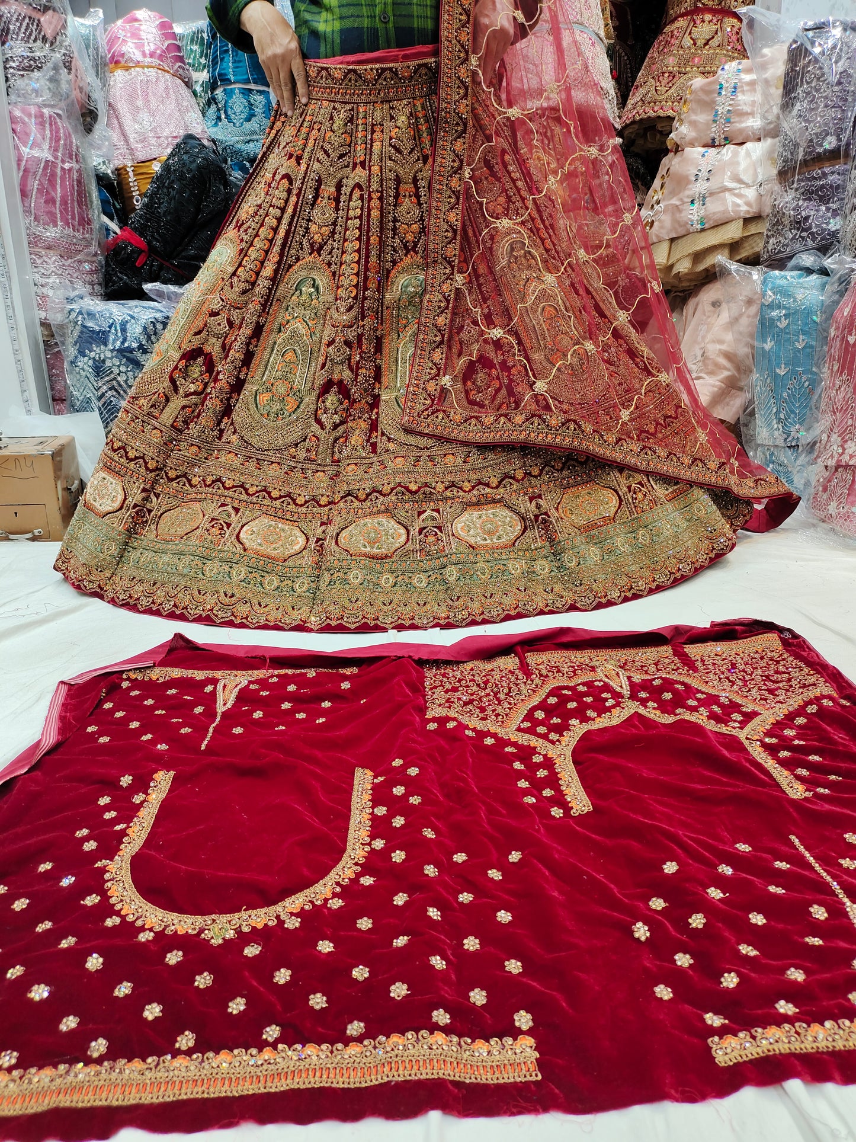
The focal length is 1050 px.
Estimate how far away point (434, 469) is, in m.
1.643
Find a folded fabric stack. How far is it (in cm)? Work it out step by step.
Position in the image: (715, 176)
Opposite edges: (684, 288), (747, 62)
Size in the image = sqrt((747 - 684)^2 + (288 - 62)^2) = 235 px
Physical size ≈ 48.9 cm
Depth = focal length * physical size / size in the image = 1050 * 48.9 / 235 = 218.5 cm
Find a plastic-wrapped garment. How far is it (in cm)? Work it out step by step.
Position in the image: (57, 197)
Opposite edges: (44, 73), (46, 313)
Size in the image = sqrt((46 - 44)^2 + (313 - 73)^2) = 240 px
Physical size ≈ 54.3 cm
Depth = focal length * physical size / size in the image = 1050 * 54.3 / 240 = 237.6 cm
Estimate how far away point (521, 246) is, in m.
1.689
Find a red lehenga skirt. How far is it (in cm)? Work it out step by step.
Position in the image: (439, 330)
Opposite edges: (80, 587), (639, 239)
Size in the image = sqrt((639 - 80)^2 + (587 - 239)^2) = 658 px
Physical size ≈ 105.0 cm
Depth = focal length * physical size / size in the image = 1050 * 105.0 / 658 = 167.6 cm
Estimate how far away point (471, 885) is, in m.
1.060
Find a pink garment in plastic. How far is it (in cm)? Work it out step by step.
Position in the image: (148, 89)
Opposite edges: (141, 9), (155, 157)
Size in the image = sqrt((155 - 141)^2 + (157 - 9)^2) = 149 px
Physical size ≈ 37.2 cm
Depth = focal length * physical size / size in the image = 1050 * 37.2 / 149 = 262.1 cm
